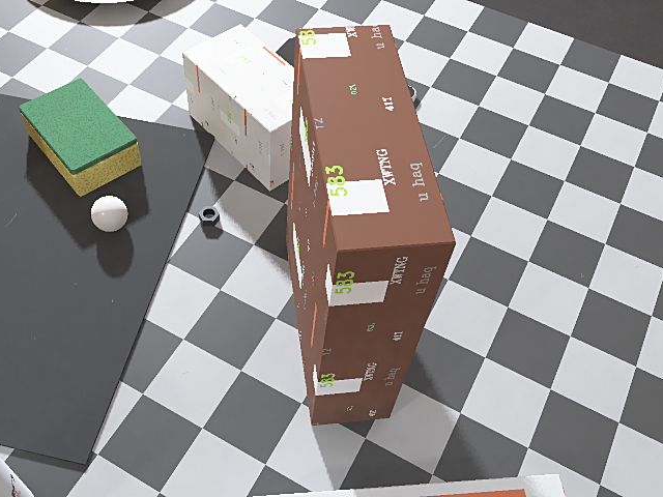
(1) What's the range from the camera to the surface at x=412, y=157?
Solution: 37.8 cm
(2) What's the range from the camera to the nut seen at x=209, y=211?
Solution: 62.3 cm
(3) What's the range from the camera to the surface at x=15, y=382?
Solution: 51.8 cm
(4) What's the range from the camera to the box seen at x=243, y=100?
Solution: 60.3 cm
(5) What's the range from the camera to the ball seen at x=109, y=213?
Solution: 58.1 cm
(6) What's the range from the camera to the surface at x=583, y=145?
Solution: 71.1 cm
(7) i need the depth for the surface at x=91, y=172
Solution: 60.9 cm
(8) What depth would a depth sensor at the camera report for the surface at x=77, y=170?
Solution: 59.6 cm
